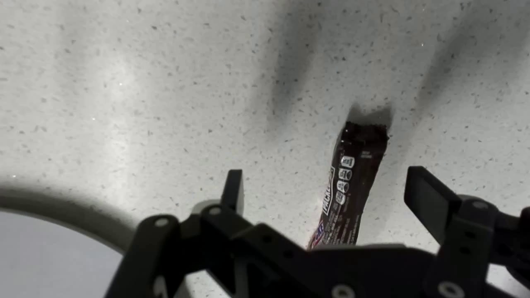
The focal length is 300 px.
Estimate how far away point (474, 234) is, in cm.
9.0
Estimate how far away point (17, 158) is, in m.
0.195
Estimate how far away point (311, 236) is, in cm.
24.3
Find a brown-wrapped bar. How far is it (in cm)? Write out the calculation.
Position in the image: (363, 139)
Endpoints: (329, 182), (368, 193)
Apparent size = sqrt((368 - 329)^2 + (193 - 182)^2) = 41 px
Physical size ≈ 2.7 cm
Depth = focal length * physical size / apparent size = 300 * 2.7 / 41 = 19.8 cm
